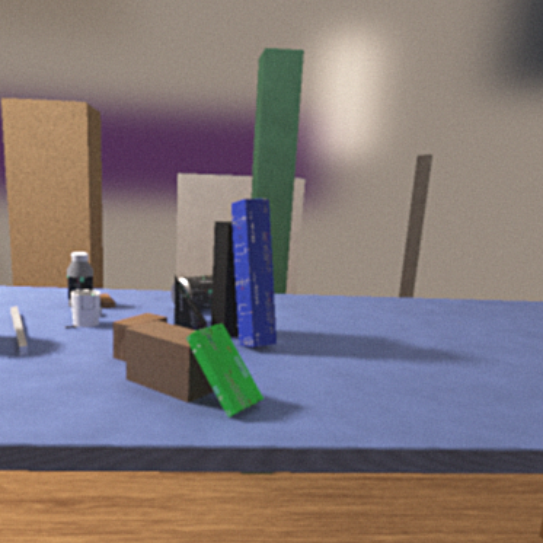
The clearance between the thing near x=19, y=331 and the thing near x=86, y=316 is 3 inches.
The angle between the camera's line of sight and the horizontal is 9°.
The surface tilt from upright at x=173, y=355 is 0°.
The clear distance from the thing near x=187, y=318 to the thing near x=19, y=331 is 9 inches.
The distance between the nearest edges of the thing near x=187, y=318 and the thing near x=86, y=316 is 5 inches.
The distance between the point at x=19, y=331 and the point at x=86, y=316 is 5 inches.
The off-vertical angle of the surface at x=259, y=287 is 13°.
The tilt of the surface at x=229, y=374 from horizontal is 50°.
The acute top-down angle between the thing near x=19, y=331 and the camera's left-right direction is 62°.
